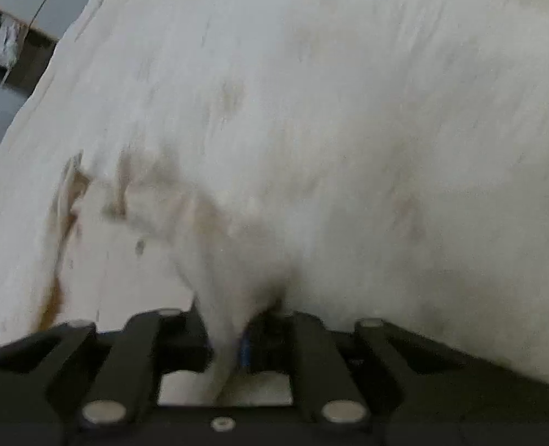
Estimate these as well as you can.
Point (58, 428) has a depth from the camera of 50 millimetres.
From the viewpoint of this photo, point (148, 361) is 76 millimetres away.
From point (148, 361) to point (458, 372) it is 62 millimetres.
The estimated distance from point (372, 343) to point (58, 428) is 65 millimetres.
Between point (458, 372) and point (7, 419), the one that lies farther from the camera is point (458, 372).
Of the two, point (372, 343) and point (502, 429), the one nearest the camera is point (502, 429).
